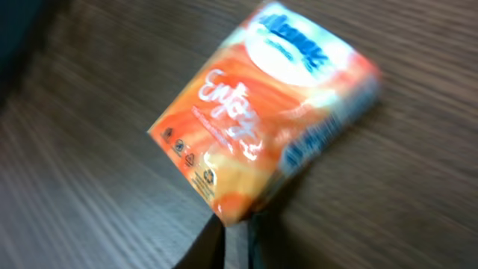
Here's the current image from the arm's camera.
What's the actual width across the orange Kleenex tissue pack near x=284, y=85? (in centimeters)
About 7.0 cm.
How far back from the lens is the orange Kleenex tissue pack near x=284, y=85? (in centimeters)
About 7.9 cm.
